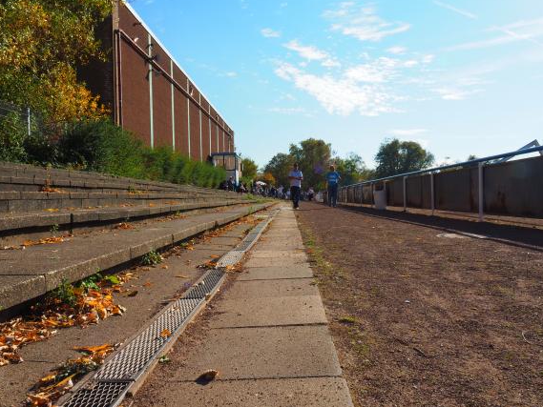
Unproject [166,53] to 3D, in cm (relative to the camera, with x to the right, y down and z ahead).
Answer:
(-724, -1032, 3091)

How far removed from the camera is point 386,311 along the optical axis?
288 cm

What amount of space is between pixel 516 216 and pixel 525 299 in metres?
5.65

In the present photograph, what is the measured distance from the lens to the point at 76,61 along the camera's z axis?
19.4 meters

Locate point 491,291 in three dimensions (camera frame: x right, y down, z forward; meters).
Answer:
(1.64, 0.65, 3.34)

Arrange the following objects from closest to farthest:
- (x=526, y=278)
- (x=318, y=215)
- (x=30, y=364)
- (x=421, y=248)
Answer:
1. (x=30, y=364)
2. (x=526, y=278)
3. (x=421, y=248)
4. (x=318, y=215)

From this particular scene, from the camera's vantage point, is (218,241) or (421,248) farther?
(218,241)

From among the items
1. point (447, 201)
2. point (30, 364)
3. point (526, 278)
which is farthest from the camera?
point (447, 201)

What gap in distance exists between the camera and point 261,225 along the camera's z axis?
32.3 feet

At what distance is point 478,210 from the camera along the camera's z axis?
367 inches

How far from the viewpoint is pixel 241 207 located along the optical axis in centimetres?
1671

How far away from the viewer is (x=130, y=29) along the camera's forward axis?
76.3 ft

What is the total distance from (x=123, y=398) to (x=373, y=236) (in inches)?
243

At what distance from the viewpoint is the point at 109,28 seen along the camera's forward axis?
20.8 metres

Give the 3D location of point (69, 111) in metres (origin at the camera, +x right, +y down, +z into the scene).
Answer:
(-6.84, -3.10, 15.12)

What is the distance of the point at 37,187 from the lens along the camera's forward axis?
6111 millimetres

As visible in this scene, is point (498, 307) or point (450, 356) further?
point (498, 307)

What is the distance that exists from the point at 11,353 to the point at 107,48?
21.3 m

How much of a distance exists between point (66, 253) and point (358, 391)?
2.66 metres

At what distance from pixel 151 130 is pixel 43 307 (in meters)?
25.0

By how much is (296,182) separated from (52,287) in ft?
49.5

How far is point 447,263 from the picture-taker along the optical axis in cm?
457

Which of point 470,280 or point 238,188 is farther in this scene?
point 238,188
